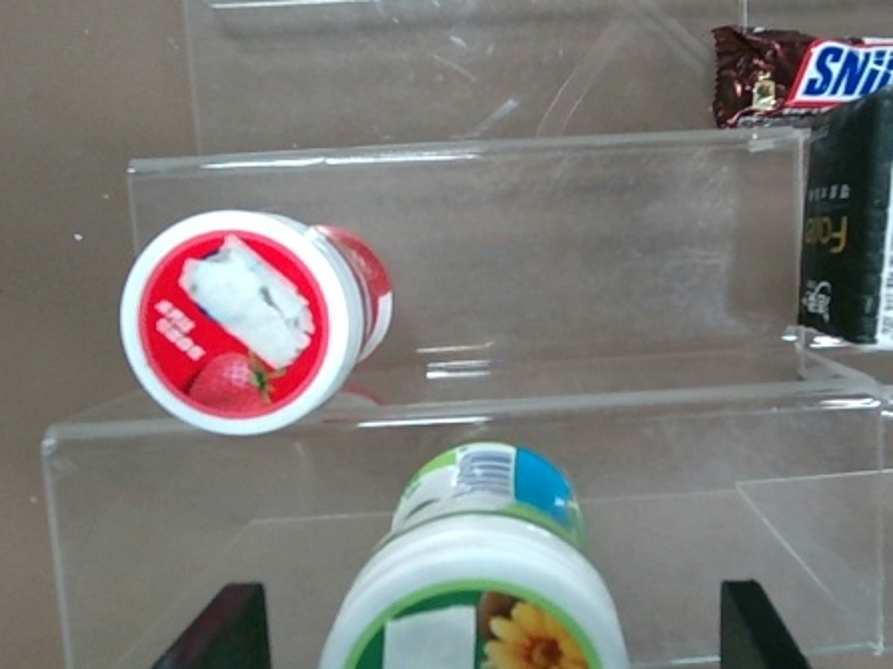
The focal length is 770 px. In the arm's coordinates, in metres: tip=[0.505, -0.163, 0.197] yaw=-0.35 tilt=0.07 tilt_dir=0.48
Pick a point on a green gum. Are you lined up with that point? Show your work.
Green gum: at (477, 659)
Where the gripper would land: (497, 592)
Gap right in the picture ≈ -0.003 m
Gap up in the picture ≈ -0.001 m
Picture right, in the arm's axes = (cos(yaw), sin(yaw)) = (cos(-0.35), sin(-0.35)) = (0.939, -0.343)
Picture up, in the arm's axes = (-sin(yaw), cos(yaw)) = (0.343, 0.939)
Move = gap right · picture right + gap up · picture up = -0.003 · (0.939, -0.343) + (-0.001) · (0.343, 0.939) = (-0.003, 0.000) m
Target = tip + move = (0.505, -0.163) + (-0.003, 0.000) = (0.502, -0.163) m
Distance to move = √((-0.003)² + 0.000²) = 0.003 m
Lined up (within 0.02 m)? 0.003 < 0.02, so yes
